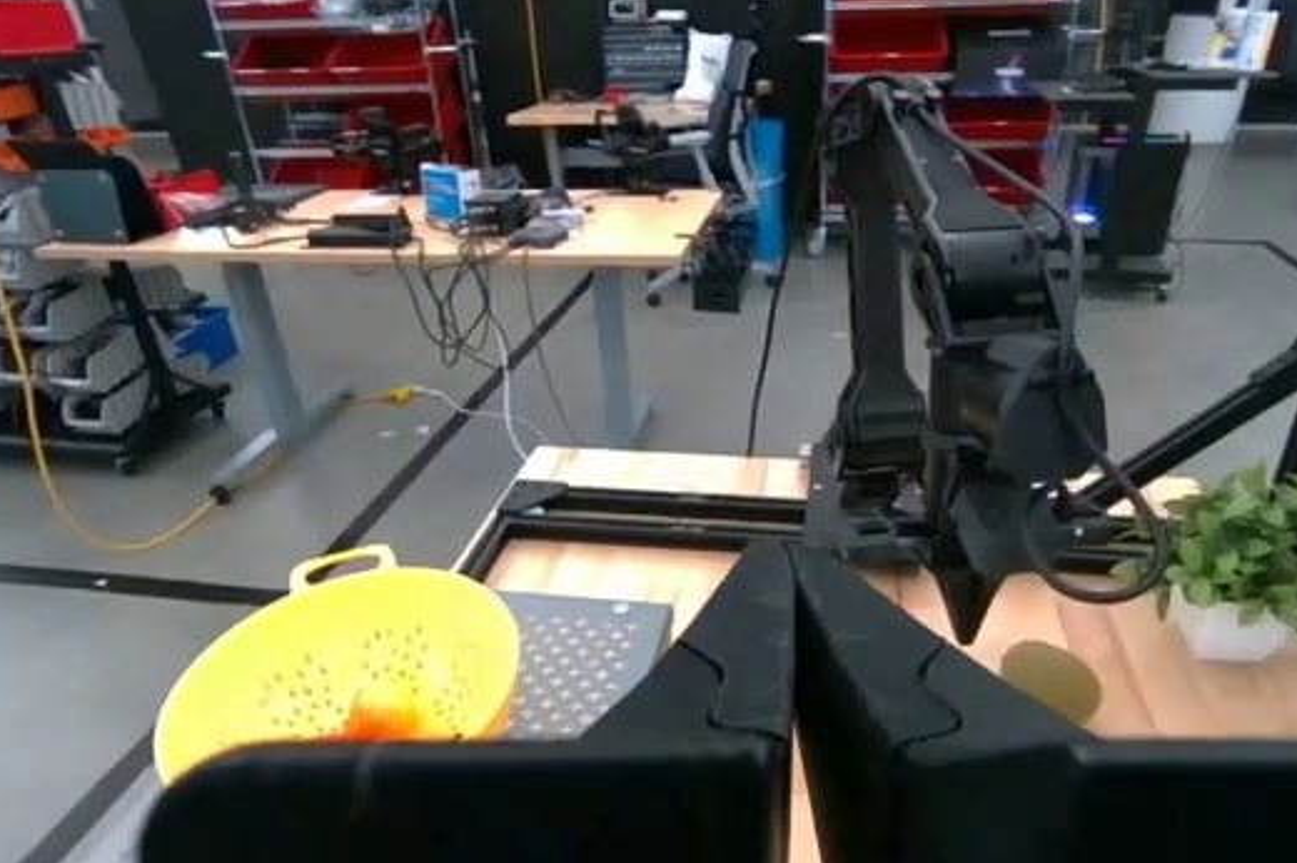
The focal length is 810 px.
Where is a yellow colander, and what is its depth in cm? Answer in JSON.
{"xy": [405, 629], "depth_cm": 42.3}
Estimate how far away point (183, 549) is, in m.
2.263
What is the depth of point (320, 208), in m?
2.361
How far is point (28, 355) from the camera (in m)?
2.430
